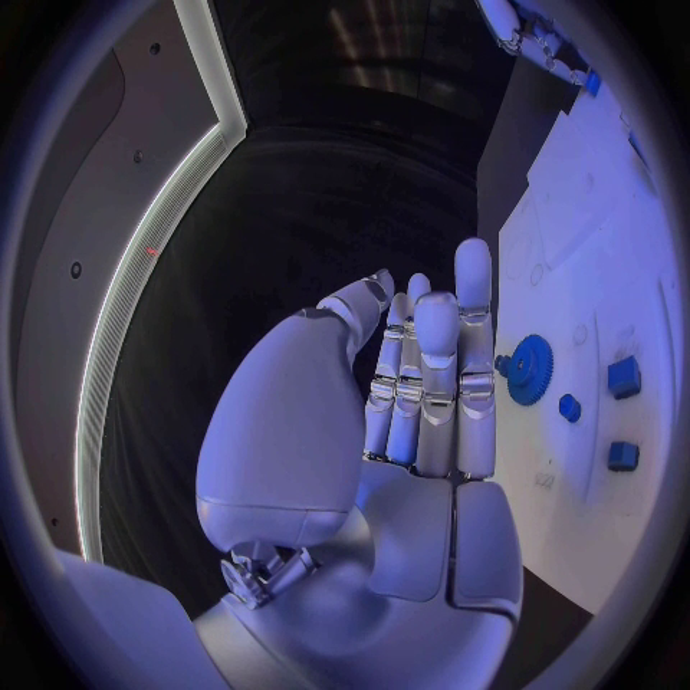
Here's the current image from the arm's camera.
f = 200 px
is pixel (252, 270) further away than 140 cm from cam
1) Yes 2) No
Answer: 2) No
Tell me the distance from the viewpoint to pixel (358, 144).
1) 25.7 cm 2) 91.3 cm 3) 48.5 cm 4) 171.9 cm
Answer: 2) 91.3 cm
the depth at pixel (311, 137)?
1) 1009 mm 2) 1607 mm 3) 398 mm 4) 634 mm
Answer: 1) 1009 mm
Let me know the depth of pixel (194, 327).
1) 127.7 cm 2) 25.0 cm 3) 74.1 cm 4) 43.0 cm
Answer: 3) 74.1 cm
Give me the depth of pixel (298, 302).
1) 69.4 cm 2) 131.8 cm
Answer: 1) 69.4 cm
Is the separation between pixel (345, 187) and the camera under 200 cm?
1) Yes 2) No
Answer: 1) Yes
